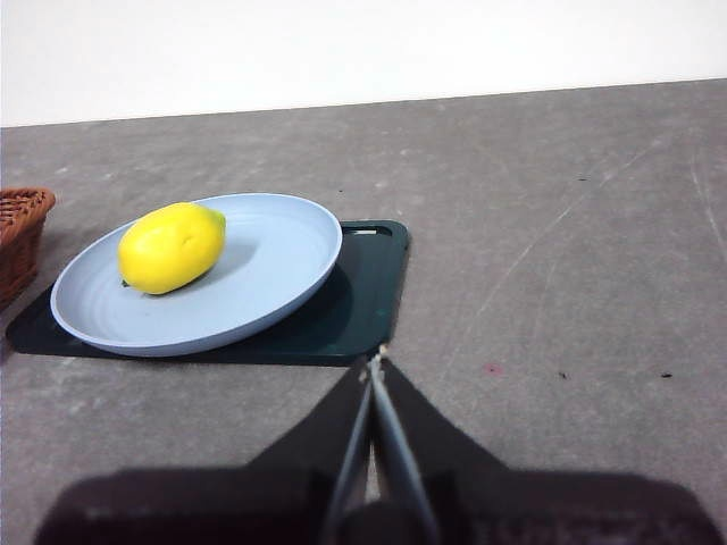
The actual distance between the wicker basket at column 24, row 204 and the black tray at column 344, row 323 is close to 28.5 centimeters.
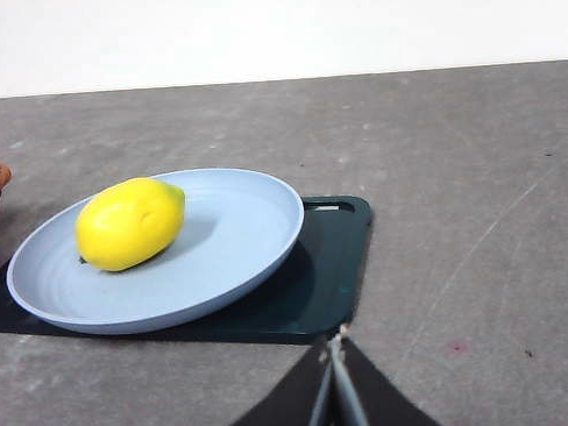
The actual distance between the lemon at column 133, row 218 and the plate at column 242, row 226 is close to 8.5 centimeters.
